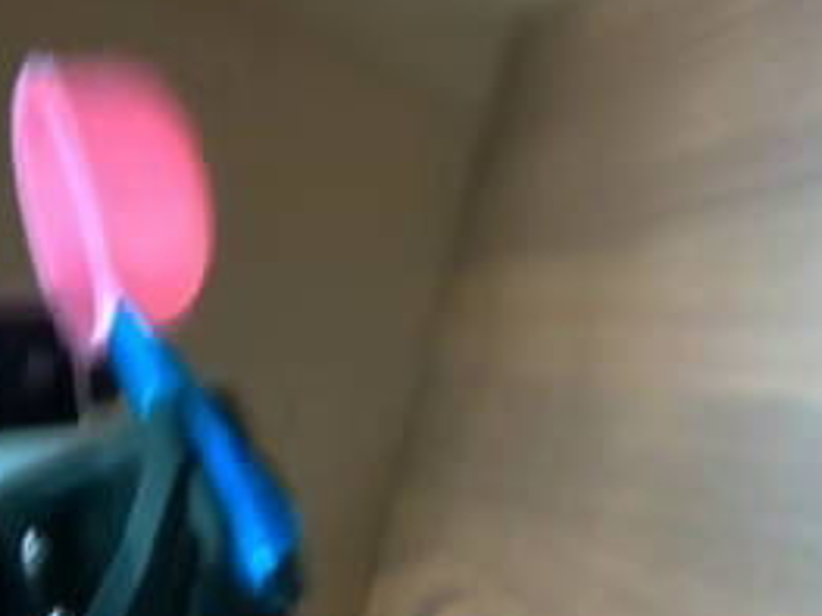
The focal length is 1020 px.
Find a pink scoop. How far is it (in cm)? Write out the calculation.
Pixel: (107, 154)
Edges: (87, 59), (137, 308)
Size in the image = sqrt((137 - 87)^2 + (308 - 59)^2) = 254 px
Real size: about 6.0 cm
Depth = focal length * real size / size in the image = 1020 * 6.0 / 254 = 24.1 cm
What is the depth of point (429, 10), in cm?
102.2
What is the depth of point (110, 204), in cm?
22.8
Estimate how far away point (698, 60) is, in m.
0.756
